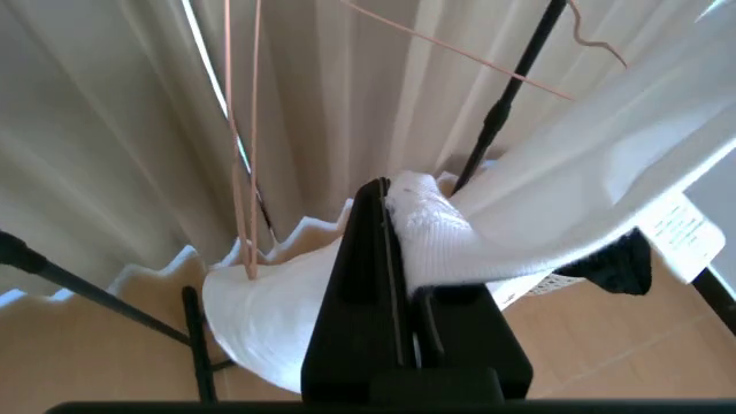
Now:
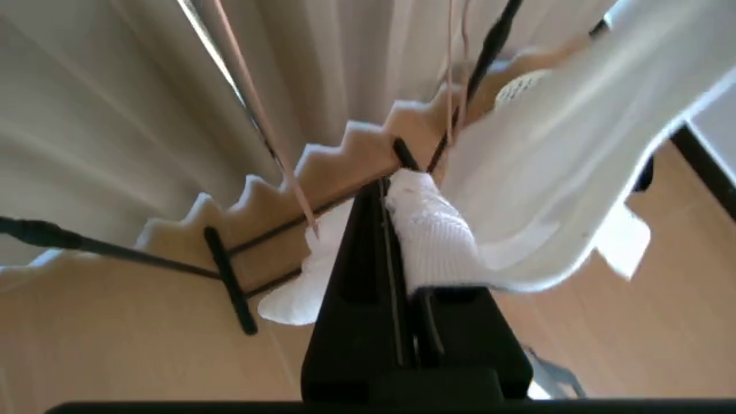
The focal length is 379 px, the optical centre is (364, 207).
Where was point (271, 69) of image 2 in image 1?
[281, 134]
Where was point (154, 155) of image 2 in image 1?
[149, 202]
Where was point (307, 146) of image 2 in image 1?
[304, 218]
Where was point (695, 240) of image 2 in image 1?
[700, 361]
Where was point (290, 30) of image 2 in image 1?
[304, 100]
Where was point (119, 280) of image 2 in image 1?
[78, 333]
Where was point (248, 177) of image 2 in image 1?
[238, 239]
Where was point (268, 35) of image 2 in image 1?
[283, 102]
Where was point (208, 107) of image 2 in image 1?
[213, 161]
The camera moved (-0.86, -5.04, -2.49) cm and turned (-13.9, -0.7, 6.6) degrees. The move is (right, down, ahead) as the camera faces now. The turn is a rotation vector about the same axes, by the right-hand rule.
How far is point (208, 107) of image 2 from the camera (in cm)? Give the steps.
In image 1: (213, 161)
Lens distortion: small
Corrected for the turn = (213, 161) rotated by (13.9, 0.7, -6.6) degrees = (200, 83)
Disparity in y = 83 - 107 = -24 px
Pixels from centre = 83 - 207 = -124 px
Depth = (focal length * move down - pixels from centre * move ahead) / disparity = (379 * (-5.04) - (-124) * (-2.49)) / (-24) = (-1910.16 - 308.76) / (-24) = -2218.92 / (-24) = 92.5 cm
